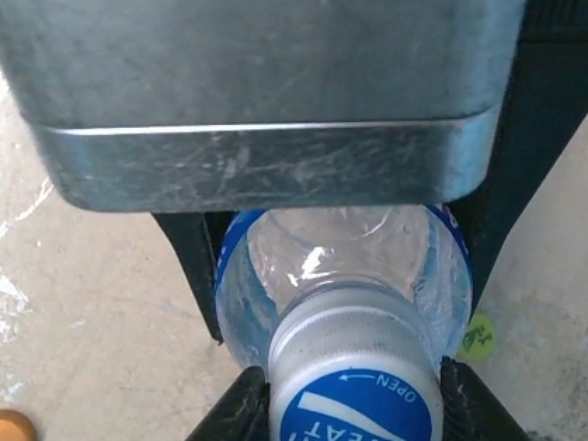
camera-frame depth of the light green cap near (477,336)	0.340 m.
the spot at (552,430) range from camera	0.365 m.
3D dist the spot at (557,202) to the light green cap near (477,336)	0.114 m.
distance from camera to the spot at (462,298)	0.125 m.
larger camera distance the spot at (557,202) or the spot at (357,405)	The spot at (557,202).
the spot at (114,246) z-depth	0.300 m.
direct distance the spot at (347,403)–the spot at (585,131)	0.369 m.
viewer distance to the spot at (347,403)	0.084 m.
